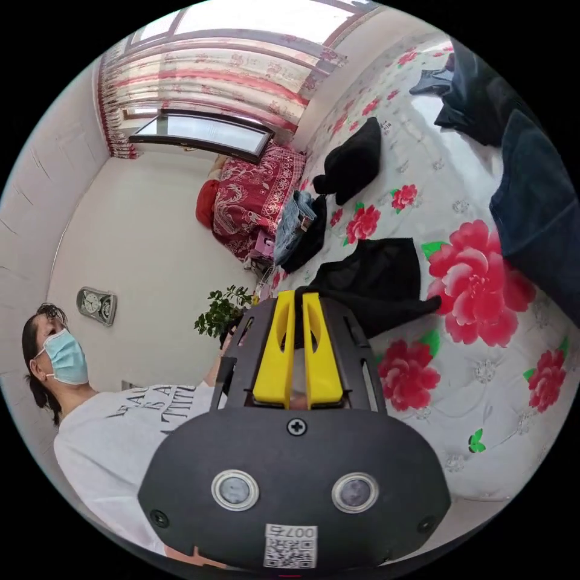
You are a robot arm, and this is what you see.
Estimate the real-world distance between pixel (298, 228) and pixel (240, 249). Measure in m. 1.30 meters
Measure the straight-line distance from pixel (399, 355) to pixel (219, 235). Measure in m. 2.05 meters
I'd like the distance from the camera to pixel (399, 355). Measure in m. 0.33 meters
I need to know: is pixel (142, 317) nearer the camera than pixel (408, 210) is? no
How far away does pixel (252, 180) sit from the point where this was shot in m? 1.43 meters
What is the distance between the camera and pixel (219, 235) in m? 1.86 meters
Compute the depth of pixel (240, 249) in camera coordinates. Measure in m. 1.93 meters
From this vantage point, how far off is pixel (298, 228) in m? 0.81 meters
